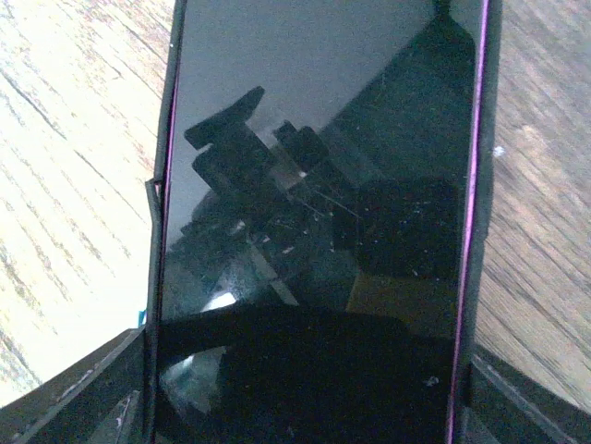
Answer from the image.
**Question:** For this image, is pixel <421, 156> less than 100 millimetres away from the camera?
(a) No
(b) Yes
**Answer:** b

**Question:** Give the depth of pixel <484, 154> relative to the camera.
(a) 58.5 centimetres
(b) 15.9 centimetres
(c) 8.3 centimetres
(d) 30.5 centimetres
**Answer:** c

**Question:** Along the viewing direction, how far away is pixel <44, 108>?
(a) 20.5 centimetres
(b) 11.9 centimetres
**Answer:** b

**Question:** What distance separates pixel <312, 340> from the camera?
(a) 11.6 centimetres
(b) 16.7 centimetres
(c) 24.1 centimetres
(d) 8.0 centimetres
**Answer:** d

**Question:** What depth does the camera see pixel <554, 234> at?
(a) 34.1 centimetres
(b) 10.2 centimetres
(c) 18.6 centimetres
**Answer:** b

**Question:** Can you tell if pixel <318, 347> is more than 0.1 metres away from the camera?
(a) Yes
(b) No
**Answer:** b

